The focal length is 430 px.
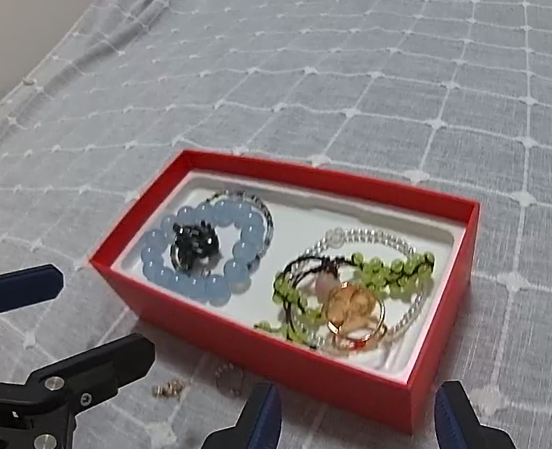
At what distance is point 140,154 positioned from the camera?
398mm

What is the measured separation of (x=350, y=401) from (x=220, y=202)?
132 millimetres

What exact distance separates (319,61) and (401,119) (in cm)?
16.1

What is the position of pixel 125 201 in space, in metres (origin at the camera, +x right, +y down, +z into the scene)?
(-0.127, -0.022, 0.345)

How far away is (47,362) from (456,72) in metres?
0.42

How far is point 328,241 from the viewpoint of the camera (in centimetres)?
20.8

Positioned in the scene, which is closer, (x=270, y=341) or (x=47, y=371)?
(x=47, y=371)

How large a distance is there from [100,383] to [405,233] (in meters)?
0.15

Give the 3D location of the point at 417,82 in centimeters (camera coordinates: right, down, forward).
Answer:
(12.7, -13.8, 37.4)

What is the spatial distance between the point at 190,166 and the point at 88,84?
0.49m

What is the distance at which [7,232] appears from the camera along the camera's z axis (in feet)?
1.25

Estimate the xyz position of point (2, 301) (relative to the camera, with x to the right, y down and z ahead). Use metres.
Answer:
(-0.146, 0.033, 0.188)

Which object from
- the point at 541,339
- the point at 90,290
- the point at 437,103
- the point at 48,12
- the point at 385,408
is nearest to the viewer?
the point at 385,408

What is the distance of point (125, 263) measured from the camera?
232 millimetres

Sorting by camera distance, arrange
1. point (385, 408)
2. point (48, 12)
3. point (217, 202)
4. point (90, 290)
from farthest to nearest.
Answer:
point (48, 12)
point (90, 290)
point (217, 202)
point (385, 408)

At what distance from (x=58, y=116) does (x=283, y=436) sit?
22.64 inches

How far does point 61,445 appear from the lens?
95 millimetres

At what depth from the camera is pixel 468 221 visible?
0.18 metres

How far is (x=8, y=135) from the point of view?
599mm

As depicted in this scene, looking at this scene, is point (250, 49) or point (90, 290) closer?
point (90, 290)

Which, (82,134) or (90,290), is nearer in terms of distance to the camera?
(90,290)

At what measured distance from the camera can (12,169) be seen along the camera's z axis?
49.5 cm

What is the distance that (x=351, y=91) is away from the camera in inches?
14.99
